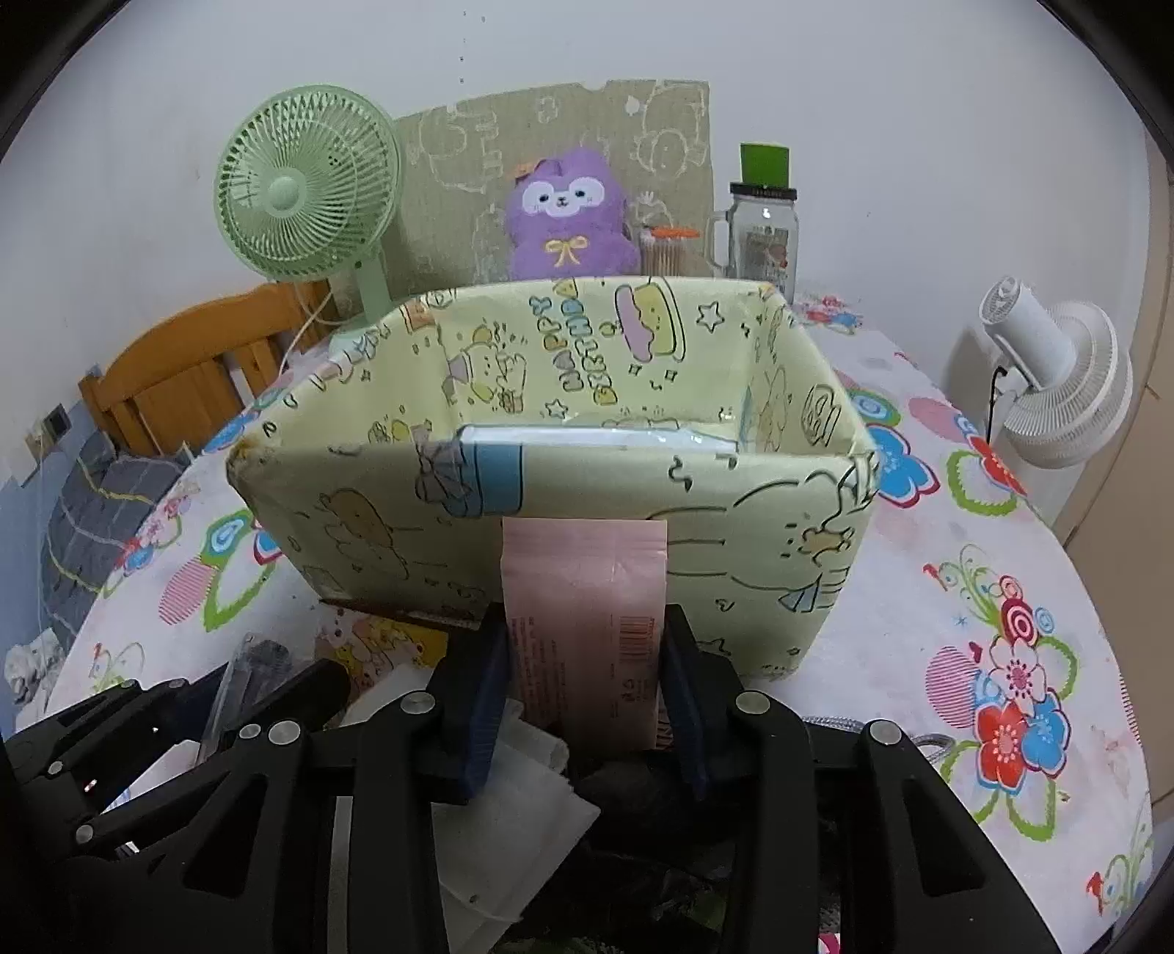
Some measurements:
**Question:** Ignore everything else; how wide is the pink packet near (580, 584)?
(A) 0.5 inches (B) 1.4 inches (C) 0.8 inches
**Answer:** B

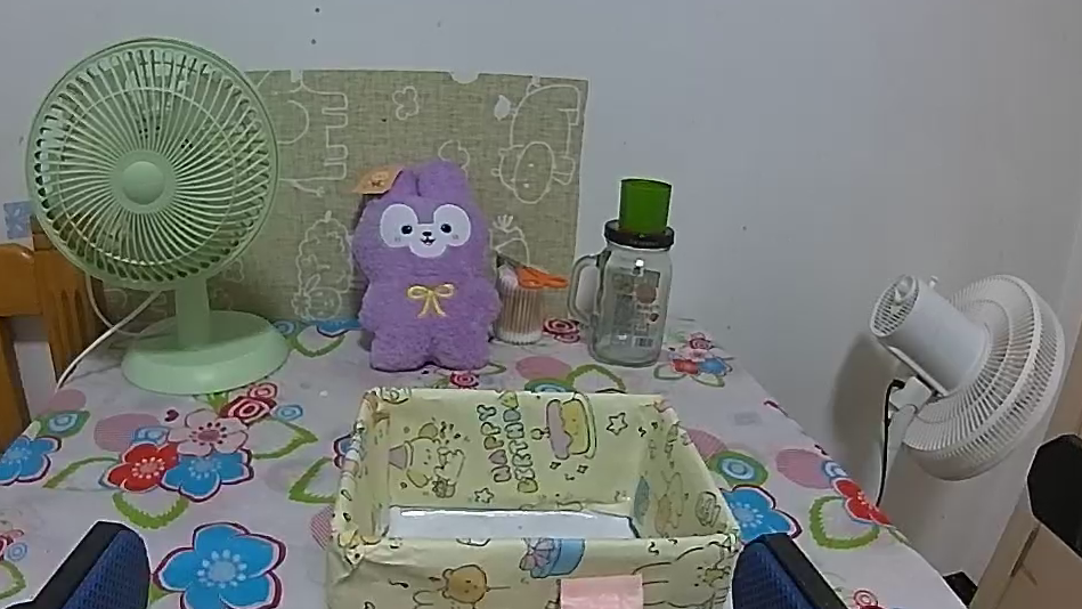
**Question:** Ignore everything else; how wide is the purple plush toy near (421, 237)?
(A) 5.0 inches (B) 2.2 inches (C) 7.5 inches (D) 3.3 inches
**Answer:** A

